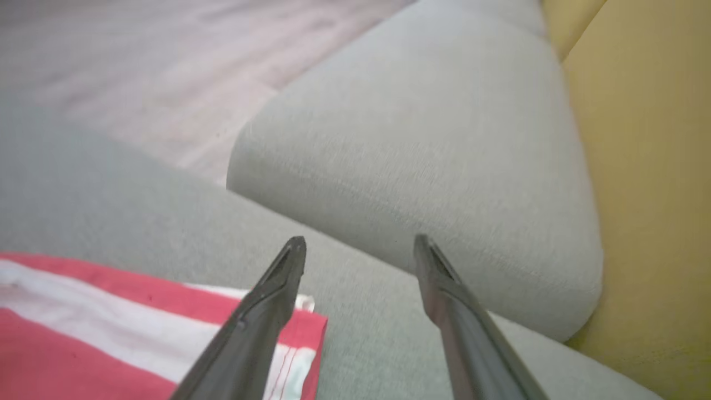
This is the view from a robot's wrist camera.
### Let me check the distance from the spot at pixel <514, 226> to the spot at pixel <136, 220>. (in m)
About 0.41 m.

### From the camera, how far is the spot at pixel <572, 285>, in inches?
Somewhere near 14 in.

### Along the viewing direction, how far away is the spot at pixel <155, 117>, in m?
About 0.84 m.

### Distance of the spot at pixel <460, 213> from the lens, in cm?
Depth: 35 cm.

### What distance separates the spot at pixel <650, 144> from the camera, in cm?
It's roughly 41 cm from the lens.

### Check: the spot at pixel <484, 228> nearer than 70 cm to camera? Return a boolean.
True

